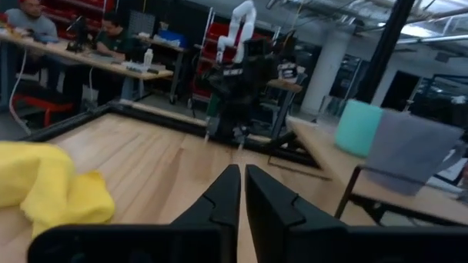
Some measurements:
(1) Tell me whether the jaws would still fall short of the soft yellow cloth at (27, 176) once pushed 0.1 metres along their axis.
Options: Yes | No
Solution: Yes
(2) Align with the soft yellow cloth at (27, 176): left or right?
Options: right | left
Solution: left
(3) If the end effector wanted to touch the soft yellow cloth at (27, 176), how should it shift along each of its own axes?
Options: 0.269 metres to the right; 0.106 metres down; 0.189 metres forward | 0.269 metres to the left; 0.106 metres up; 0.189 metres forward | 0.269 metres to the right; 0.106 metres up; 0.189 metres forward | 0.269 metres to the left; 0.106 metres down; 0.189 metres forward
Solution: 0.269 metres to the left; 0.106 metres down; 0.189 metres forward
